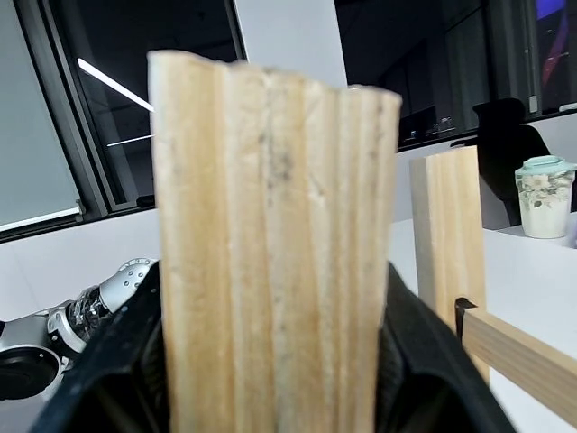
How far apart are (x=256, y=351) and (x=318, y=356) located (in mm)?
14

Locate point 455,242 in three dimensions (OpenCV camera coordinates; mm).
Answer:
(111, 6, 174)

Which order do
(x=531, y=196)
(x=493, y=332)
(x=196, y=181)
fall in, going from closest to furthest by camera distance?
(x=196, y=181) → (x=493, y=332) → (x=531, y=196)

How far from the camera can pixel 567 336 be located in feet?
0.963

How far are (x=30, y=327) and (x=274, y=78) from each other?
1.237 ft

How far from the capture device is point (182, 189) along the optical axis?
2.21 inches

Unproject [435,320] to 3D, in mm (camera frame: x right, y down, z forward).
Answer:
(35, 20, 62)

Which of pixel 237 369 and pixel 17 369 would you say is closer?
pixel 237 369

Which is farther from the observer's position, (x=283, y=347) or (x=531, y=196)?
(x=531, y=196)

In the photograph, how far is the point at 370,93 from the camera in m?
0.057

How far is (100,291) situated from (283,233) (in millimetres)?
318

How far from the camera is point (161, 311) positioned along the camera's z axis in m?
0.064

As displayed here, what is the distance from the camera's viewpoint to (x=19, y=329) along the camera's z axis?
0.931ft

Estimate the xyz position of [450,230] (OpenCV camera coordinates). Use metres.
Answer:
(0.107, -0.002, 0.173)

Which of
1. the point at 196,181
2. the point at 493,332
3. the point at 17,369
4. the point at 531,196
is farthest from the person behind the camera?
the point at 531,196

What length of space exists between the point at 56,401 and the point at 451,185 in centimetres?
20.0

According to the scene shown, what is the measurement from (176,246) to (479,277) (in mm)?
194

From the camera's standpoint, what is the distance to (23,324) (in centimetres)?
29.1

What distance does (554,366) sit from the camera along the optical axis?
115 mm

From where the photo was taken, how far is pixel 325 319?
0.061m

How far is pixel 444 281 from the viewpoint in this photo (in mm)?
175

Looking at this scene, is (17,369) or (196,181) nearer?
(196,181)
